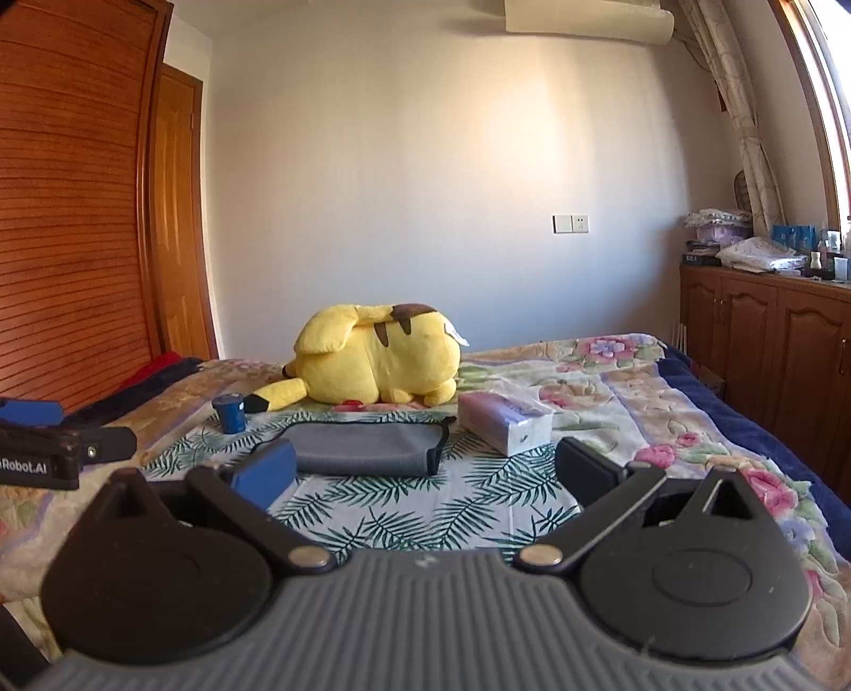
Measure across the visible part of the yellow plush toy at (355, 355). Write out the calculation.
Actual span ≈ 21.4 cm
Opposite edges: (353, 305), (357, 400)
Span in the image = √((357 − 353)² + (400 − 305)²) = 95 px
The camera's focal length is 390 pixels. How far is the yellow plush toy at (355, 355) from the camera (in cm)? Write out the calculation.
Depth = focal length × actual span / span in the image = 390 × 21.4 / 95 = 87.9 cm
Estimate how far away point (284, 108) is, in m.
1.687
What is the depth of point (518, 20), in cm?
132.5
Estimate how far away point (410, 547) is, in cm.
37.5
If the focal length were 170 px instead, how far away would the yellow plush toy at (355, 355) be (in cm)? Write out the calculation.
Depth = focal length × actual span / span in the image = 170 × 21.4 / 95 = 38.3 cm
